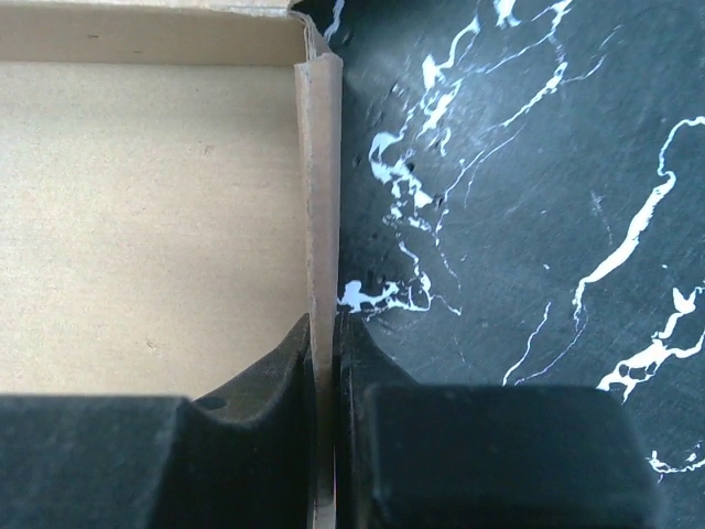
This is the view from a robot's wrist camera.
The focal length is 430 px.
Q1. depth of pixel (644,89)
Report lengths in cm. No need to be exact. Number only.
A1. 15

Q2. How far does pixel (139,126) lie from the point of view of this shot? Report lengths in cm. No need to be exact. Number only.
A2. 14

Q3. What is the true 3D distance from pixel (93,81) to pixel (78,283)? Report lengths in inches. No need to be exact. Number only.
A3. 3

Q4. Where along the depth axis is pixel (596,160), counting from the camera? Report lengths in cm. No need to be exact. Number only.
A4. 16

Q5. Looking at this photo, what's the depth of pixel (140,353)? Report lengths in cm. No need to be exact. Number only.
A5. 17

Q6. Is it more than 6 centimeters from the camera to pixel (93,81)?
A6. yep

